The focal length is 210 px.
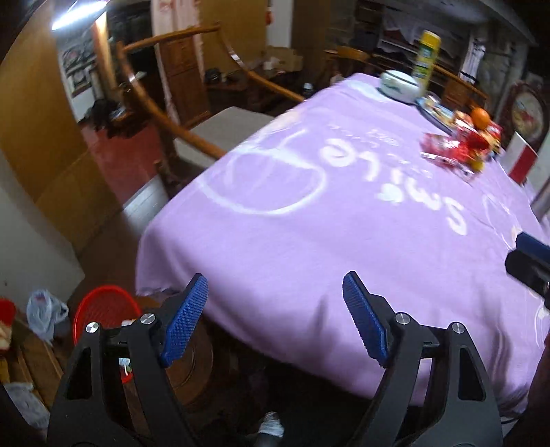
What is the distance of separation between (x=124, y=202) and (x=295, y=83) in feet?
6.744

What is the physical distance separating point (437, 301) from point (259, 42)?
2631mm

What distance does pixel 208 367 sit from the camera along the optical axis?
0.393m

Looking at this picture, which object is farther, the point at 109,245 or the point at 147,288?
the point at 109,245

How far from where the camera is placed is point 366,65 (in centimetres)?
156.4

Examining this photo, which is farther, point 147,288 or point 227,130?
point 227,130

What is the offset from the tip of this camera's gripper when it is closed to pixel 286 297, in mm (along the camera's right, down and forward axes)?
(9, 24, 20)

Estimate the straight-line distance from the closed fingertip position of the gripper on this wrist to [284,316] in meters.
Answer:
0.039

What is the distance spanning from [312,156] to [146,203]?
1.377 meters

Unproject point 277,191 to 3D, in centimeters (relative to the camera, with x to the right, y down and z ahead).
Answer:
(0.3, -2.9, 21.8)

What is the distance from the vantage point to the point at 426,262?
0.577 feet

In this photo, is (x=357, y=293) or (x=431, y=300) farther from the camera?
(x=431, y=300)

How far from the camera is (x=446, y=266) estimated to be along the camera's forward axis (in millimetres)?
172

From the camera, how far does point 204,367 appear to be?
1.285 feet

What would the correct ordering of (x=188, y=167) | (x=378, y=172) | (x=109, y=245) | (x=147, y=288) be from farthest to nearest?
(x=109, y=245) → (x=188, y=167) → (x=378, y=172) → (x=147, y=288)

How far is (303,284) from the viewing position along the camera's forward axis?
0.158 metres

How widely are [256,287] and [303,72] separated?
7.986 ft

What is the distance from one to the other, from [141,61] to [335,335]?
3.722 metres

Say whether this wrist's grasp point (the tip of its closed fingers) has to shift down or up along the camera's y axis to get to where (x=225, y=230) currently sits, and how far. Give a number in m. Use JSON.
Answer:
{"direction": "up", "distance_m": 0.025}

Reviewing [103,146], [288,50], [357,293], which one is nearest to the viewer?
[357,293]

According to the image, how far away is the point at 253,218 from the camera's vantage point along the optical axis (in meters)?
0.194

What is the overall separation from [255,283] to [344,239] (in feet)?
0.301

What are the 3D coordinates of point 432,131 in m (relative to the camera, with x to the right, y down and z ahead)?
(0.398, -0.223, 0.389)

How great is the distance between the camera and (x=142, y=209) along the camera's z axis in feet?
4.028

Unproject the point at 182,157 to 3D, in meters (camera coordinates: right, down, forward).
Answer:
(-0.334, -0.225, 0.687)

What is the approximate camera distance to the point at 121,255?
99.0 cm

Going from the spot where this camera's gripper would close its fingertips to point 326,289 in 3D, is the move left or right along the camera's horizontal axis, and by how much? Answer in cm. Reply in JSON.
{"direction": "right", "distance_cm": 4.0}
